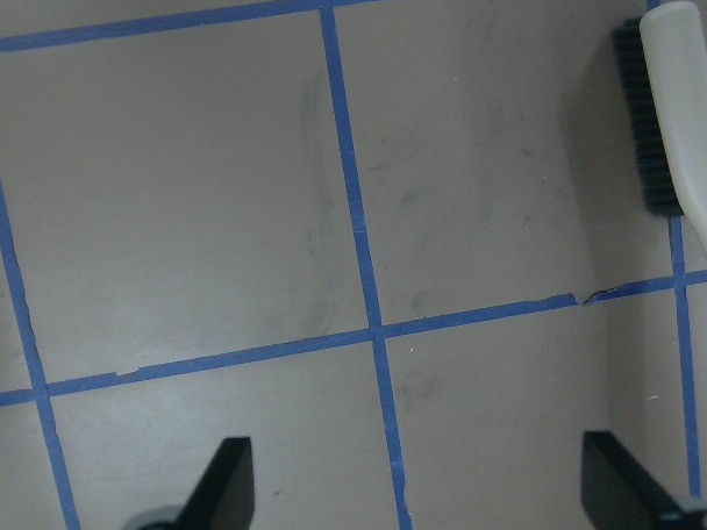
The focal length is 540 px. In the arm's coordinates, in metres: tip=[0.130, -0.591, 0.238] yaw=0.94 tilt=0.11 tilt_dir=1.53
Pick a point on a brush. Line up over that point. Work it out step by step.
Brush: at (680, 123)
Spot straight below the gripper: (365, 317)
Error right in the image ≈ 0.204 m
Error up in the image ≈ 0.128 m
Image right, in the arm's axes = (cos(yaw), sin(yaw)) = (cos(0.94), sin(0.94)) = (0.590, 0.808)
Image up, in the arm's axes = (-sin(yaw), cos(yaw)) = (-0.808, 0.590)
Move = error right × image right + error up × image up = 0.204 × (0.590, 0.808) + 0.128 × (-0.808, 0.590) = (0.017, 0.240) m
Target = tip + move = (0.130, -0.591) + (0.017, 0.240) = (0.147, -0.351) m
Distance to move = √(0.017² + 0.240²) = 0.241 m
Lined up before the move (within 0.02 m)? 0.241 ≥ 0.02, so no
